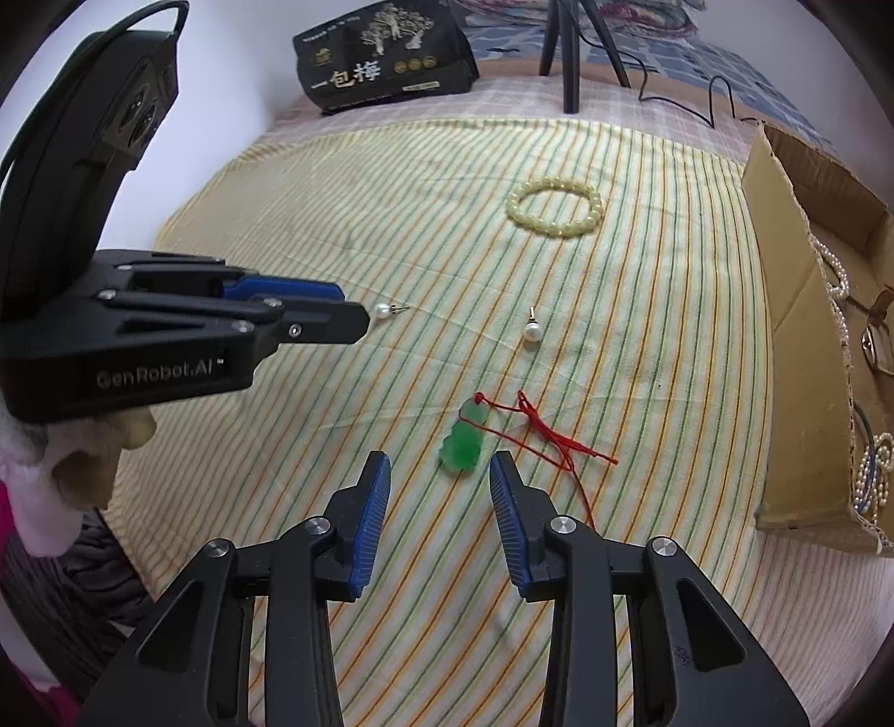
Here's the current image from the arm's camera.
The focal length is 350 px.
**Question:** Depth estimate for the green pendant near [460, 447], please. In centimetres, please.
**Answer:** 14.0 cm

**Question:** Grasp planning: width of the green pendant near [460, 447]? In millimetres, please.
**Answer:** 15 mm

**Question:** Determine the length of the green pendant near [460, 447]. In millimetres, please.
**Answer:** 32 mm

